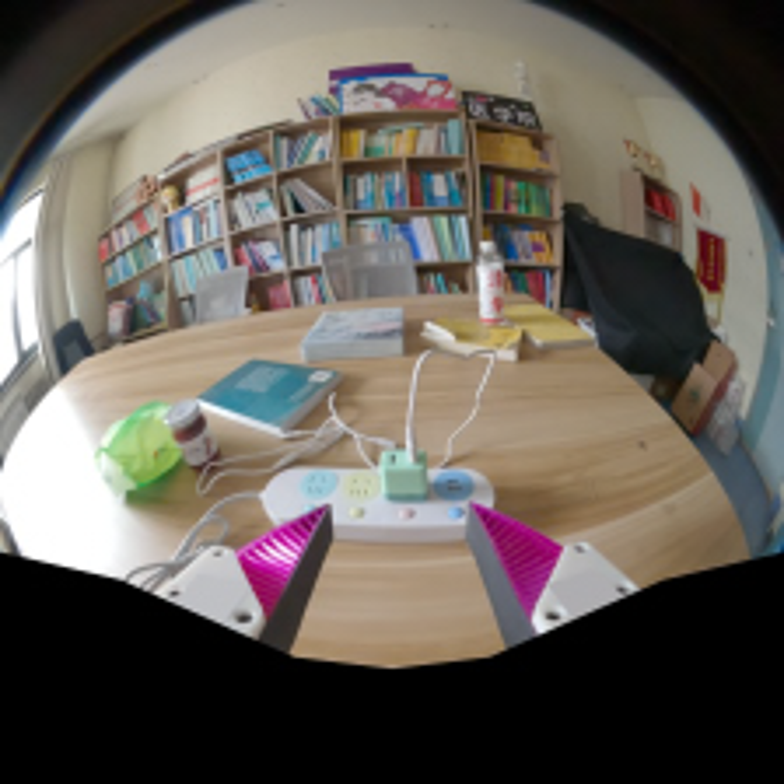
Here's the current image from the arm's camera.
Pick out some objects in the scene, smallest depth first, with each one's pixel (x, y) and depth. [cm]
1. white power strip: [215, 586], 6.8 cm
2. green charger: [404, 477], 25.6 cm
3. white charging cable: [334, 428], 41.9 cm
4. teal book: [257, 393], 49.1 cm
5. yellow book: [446, 334], 60.6 cm
6. plastic drink bottle: [488, 260], 60.8 cm
7. gray book: [372, 330], 62.6 cm
8. yellow book: [544, 327], 65.5 cm
9. wooden bookshelf: [502, 152], 140.9 cm
10. wooden bookshelf: [246, 176], 145.3 cm
11. gray mesh chair: [386, 267], 146.0 cm
12. gray mesh chair: [218, 295], 175.1 cm

